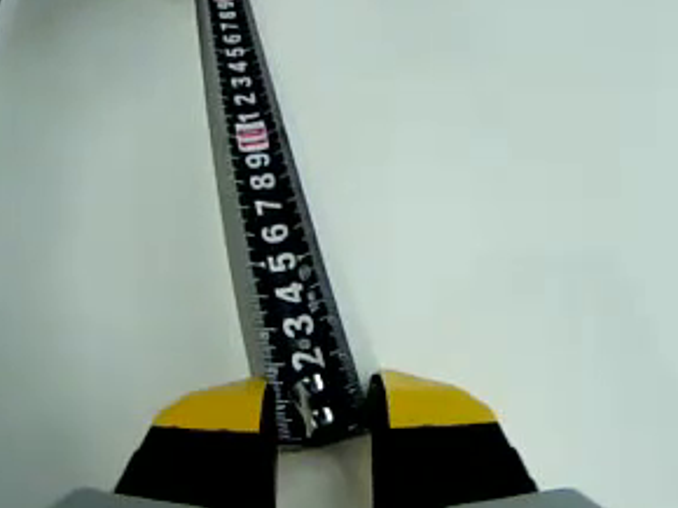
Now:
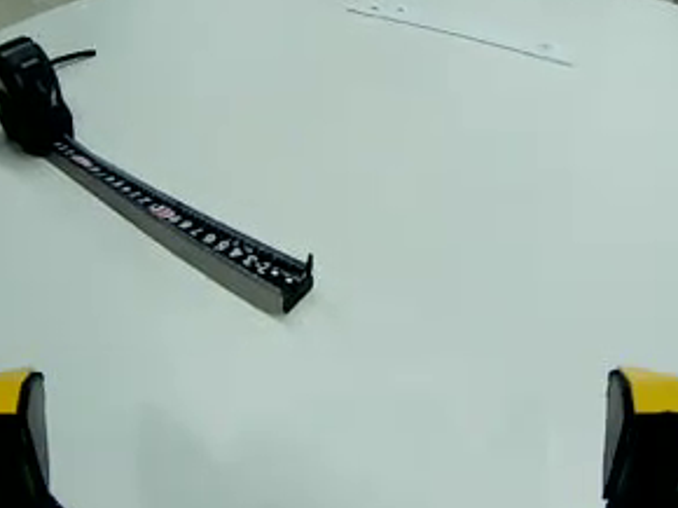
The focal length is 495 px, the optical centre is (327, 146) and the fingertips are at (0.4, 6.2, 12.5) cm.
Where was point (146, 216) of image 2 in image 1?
[225, 132]
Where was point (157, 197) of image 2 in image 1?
[266, 105]
